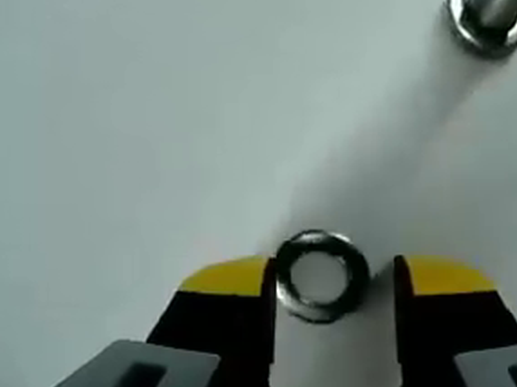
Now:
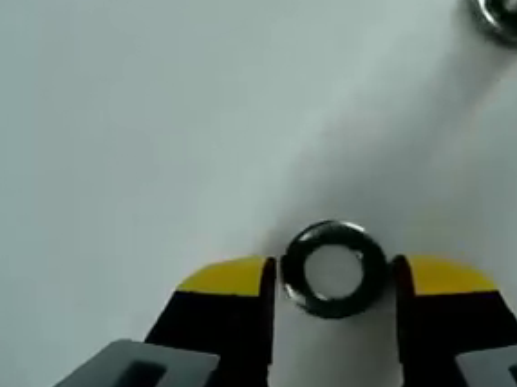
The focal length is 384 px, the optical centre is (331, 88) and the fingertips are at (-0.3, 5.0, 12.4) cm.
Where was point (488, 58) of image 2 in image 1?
[468, 70]
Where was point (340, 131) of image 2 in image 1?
[331, 142]
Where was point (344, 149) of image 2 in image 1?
[335, 160]
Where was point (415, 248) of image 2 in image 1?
[412, 250]
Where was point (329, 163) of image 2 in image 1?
[319, 174]
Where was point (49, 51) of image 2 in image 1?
[54, 65]
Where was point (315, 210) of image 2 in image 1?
[305, 219]
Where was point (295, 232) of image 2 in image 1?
[286, 237]
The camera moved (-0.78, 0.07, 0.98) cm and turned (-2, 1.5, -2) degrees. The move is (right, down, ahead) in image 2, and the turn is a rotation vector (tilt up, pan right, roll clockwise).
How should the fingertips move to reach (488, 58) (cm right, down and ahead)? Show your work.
Match in image 1: (468, 70)
Lens distortion: too large to triangulate
Estimated depth ≈ 14.0 cm
Right of the camera ≈ 6.1 cm
Down from the camera ≈ -1.2 cm
From the fingertips = (right, down, depth) - fingertips = (6.1, -1.2, 14.0) - (-0.3, 5.0, 12.4) = (6.4, -6.2, 1.6) cm
Between the fingers? no
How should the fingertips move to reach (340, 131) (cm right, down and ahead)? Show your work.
Match in image 1: (331, 142)
Lens distortion: small
Without the rotation = (331, 142) rotated by (2, -1.5, 2) degrees = (319, 128)
Parallax in x = 319 - 340 = -21 px
Pixels from centre = 319 - 331 = -12 px
Depth = (focal length · move right - pixels from centre · move ahead) / parallax = (384 · (-0.78) - (-12) · 0.98) / (-21) = (-299.52 - (-11.76)) / (-21) = -287.76 / (-21) = 13.7 cm
Right of the camera = (x - centre x) · depth / focal length = (340 - 331) · 13.7 / 384 = 0.3 cm
Down from the camera = (y - centre y) · depth / focal length = (131 - 88) · 13.7 / 384 = 1.5 cm
From the fingertips = (right, down, depth) - fingertips = (0.3, 1.5, 13.7) - (-0.3, 5.0, 12.4) = (0.6, -3.5, 1.3) cm
Between the fingers? no
